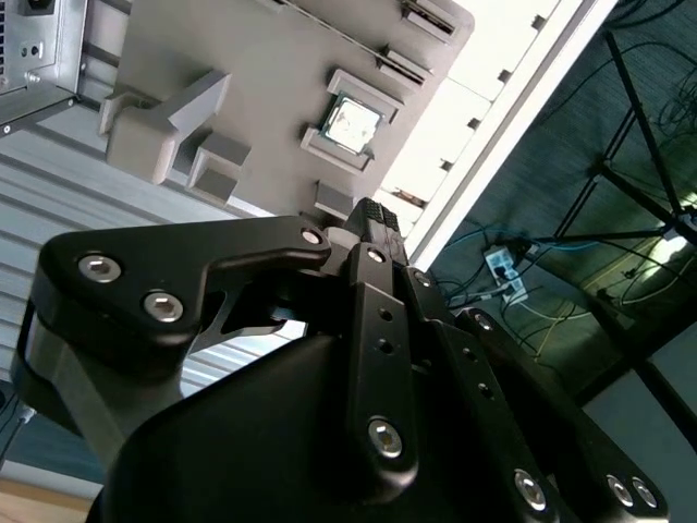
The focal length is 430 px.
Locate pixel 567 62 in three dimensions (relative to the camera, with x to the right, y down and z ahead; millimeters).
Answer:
(164, -147, 318)

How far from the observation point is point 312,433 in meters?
0.067

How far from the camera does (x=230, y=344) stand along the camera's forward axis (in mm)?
474

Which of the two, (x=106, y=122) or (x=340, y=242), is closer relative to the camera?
(x=340, y=242)

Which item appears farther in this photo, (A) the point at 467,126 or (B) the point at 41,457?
(B) the point at 41,457

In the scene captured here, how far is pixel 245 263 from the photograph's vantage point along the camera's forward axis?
0.310ft

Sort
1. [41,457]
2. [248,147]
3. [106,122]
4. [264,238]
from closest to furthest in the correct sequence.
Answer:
1. [264,238]
2. [106,122]
3. [248,147]
4. [41,457]

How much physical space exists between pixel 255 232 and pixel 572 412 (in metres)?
0.085

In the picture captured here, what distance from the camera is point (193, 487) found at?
0.052 m

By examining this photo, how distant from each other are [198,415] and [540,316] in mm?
1611

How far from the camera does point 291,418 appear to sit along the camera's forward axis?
6.8 centimetres

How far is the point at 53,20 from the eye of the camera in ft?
0.944

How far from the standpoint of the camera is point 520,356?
11.3 cm

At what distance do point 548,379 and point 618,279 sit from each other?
1.564 meters

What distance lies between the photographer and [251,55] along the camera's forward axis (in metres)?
0.312

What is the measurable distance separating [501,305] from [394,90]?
1293 millimetres

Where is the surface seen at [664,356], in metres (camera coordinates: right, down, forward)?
(0.860, 0.265, 1.155)

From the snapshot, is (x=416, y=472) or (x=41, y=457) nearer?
(x=416, y=472)

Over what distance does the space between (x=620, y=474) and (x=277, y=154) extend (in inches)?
12.45

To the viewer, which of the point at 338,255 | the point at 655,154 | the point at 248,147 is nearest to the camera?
the point at 338,255

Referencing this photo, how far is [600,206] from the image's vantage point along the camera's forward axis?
1.274 m

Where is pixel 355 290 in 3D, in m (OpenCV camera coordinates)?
(0.002, 0.007, 0.100)

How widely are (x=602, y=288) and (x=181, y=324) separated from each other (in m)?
1.632
